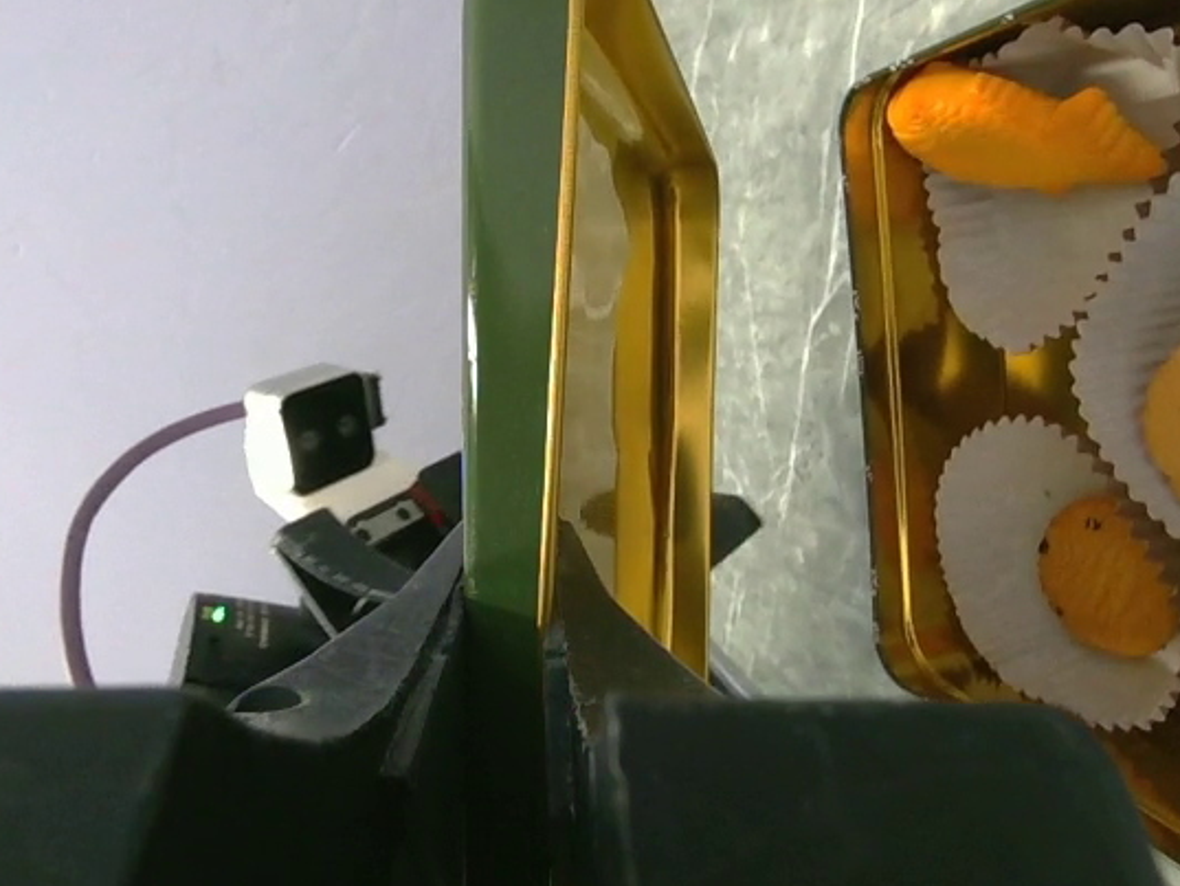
dist the cookies @ (1014, 126) to the gold-lined tin @ (877, 352):
66 mm.
true width of the cookies @ (1014, 126):
24 mm.
the gold-lined tin @ (877, 352) distance to camera:
241 mm.
distance camera to the cookies @ (1014, 126):
199 mm.
the cookies @ (1014, 126) length estimate:
63 mm.
